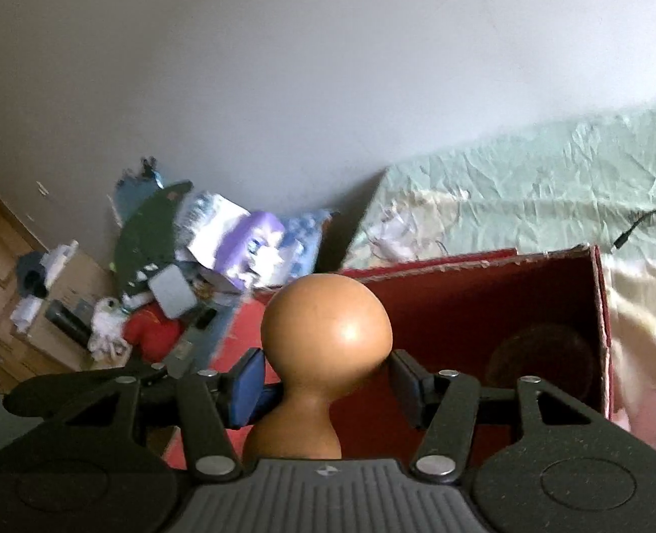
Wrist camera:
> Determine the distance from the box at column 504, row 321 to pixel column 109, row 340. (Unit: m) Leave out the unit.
0.782
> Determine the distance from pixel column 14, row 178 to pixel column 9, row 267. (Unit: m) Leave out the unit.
0.739
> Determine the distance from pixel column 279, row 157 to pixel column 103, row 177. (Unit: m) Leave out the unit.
0.710
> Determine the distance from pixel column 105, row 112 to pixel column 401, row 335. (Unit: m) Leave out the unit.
0.949
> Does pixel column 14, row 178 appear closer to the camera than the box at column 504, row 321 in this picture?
no
